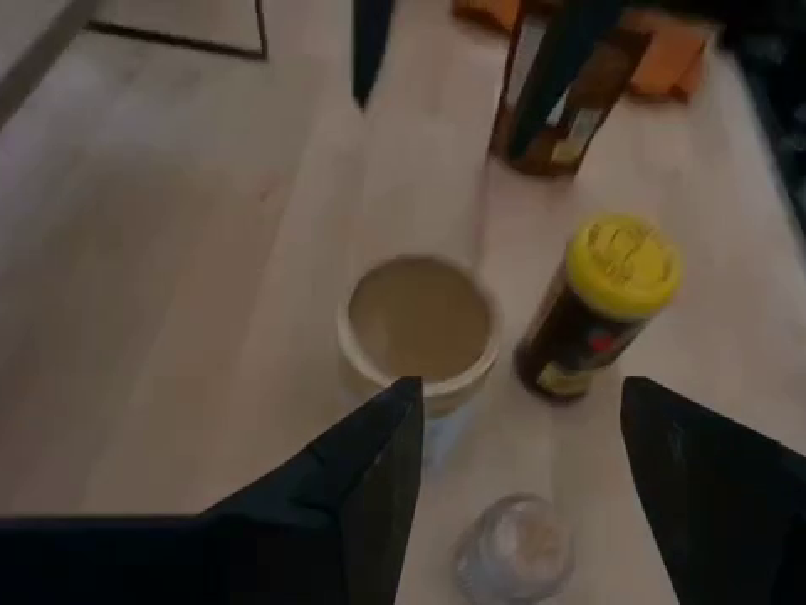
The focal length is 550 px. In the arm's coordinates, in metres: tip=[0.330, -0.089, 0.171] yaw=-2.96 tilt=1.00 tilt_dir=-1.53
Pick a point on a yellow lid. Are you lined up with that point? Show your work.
Yellow lid: at (598, 303)
Going straight down, the gripper lands at: (418, 572)
Offset right in the picture: about 0.057 m
Offset up in the picture: about 0.086 m
Picture right, in the arm's axes = (cos(yaw), sin(yaw)) = (cos(-2.96), sin(-2.96)) = (-0.984, -0.181)
Picture up, in the arm's axes = (-sin(yaw), cos(yaw)) = (0.181, -0.984)
Move = offset right * picture right + offset up * picture up = 0.057 * (-0.984, -0.181) + 0.086 * (0.181, -0.984) = (-0.041, -0.095) m
Goal = tip + move = (0.330, -0.089) + (-0.041, -0.095) = (0.289, -0.184) m
Distance to move = sqrt((-0.041)^2 + (-0.095)^2) = 0.103 m
Lined up (within 0.02 m)? 0.103 >= 0.02, so no
